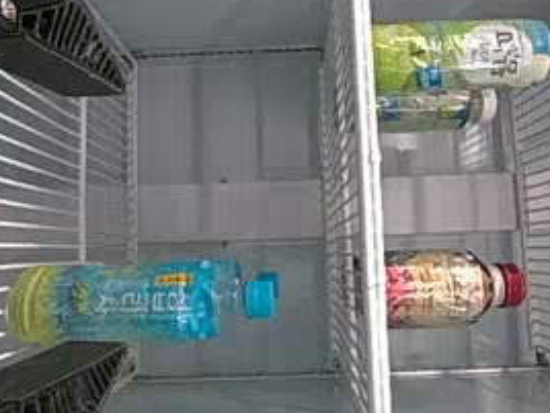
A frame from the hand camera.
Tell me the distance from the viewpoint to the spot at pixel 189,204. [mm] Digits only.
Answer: 655
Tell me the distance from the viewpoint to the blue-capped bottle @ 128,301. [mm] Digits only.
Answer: 343
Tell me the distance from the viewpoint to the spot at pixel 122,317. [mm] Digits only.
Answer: 343
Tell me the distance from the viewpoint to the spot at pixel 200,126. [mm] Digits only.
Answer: 676
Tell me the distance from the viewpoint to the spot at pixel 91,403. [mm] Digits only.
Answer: 155
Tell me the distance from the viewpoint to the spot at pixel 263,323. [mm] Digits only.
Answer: 642
